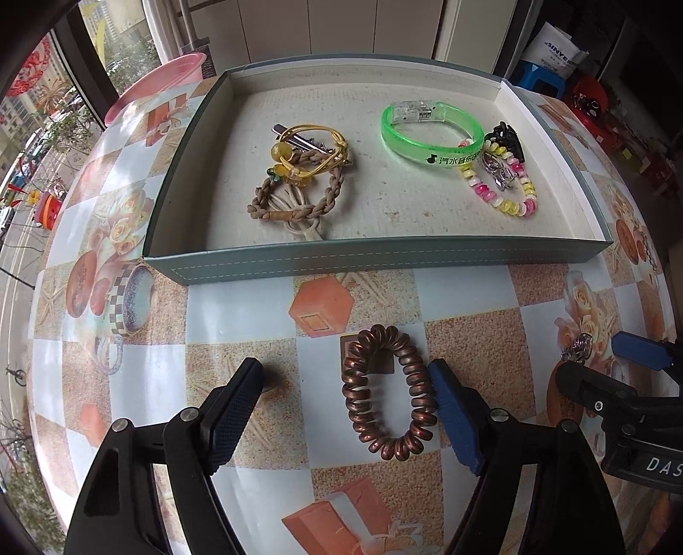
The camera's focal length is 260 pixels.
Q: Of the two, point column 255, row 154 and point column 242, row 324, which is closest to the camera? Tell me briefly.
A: point column 242, row 324
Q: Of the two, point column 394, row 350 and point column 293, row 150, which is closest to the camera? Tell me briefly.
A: point column 394, row 350
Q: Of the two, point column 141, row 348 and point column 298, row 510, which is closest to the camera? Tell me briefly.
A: point column 298, row 510
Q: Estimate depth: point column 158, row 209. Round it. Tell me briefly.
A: Maybe 0.11 m.
